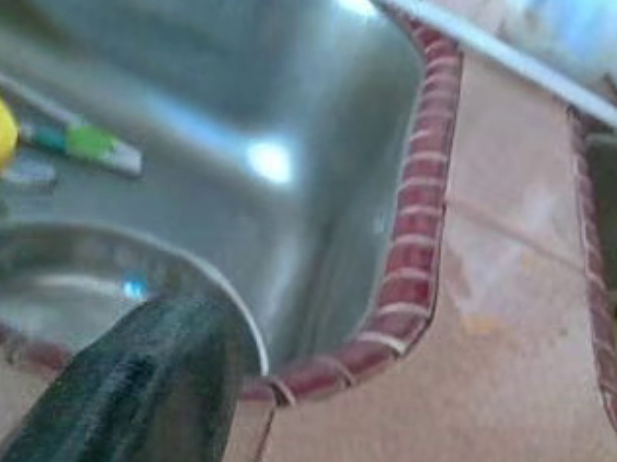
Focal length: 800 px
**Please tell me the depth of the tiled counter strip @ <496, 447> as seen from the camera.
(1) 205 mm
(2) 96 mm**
(1)

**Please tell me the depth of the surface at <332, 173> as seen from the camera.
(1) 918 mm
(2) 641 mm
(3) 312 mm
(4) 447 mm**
(4)

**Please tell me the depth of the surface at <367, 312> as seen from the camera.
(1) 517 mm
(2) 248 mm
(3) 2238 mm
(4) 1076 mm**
(2)

